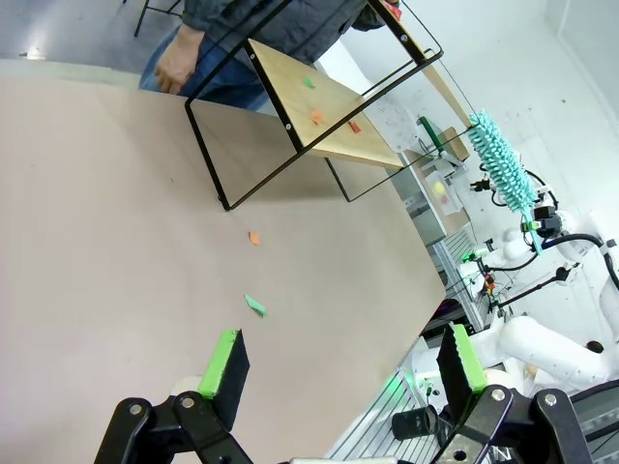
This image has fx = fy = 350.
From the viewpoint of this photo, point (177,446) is 92mm away.
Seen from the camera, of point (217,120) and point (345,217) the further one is point (345,217).
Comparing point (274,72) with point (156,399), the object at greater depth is point (274,72).
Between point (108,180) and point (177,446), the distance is 364mm.
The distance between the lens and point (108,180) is 367mm.
